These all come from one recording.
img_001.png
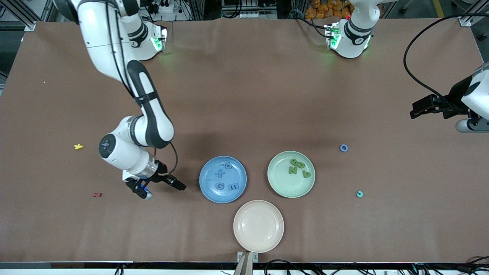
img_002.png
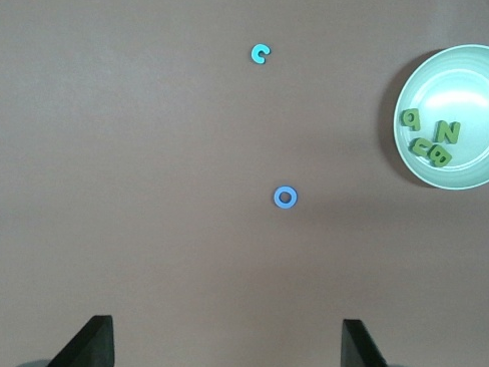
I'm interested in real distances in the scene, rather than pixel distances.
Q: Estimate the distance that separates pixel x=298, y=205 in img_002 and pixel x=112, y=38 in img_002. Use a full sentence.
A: Pixel x=298, y=205 in img_002 and pixel x=112, y=38 in img_002 are 0.348 m apart.
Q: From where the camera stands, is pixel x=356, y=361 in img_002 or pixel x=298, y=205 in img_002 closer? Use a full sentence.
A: Between pixel x=356, y=361 in img_002 and pixel x=298, y=205 in img_002, the one that comes first in depth is pixel x=356, y=361 in img_002.
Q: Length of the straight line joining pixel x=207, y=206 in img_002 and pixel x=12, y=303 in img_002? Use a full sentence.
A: In the real scene, pixel x=207, y=206 in img_002 and pixel x=12, y=303 in img_002 are separated by 0.340 m, point to point.
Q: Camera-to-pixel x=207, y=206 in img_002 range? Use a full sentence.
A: From where the picture was taken, pixel x=207, y=206 in img_002 is about 0.574 m away.
